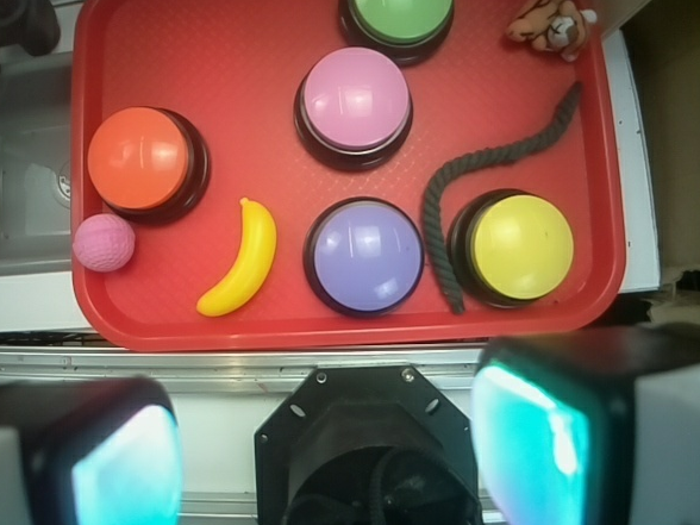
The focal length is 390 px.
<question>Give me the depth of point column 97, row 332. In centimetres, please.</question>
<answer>29.8 cm</answer>
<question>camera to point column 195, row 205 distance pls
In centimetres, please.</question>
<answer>29.8 cm</answer>
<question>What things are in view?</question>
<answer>Round buttons, banana, ball, rope, small toy, tray</answer>
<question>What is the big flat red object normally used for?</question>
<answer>Carrying food or other items</answer>
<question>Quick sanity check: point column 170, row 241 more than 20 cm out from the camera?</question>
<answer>yes</answer>
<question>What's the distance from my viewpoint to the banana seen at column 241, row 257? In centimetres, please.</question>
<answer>27.8 cm</answer>
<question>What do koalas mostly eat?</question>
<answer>Koalas mostly eat eucalyptus leaves.</answer>
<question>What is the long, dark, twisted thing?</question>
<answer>It is a piece of rope.</answer>
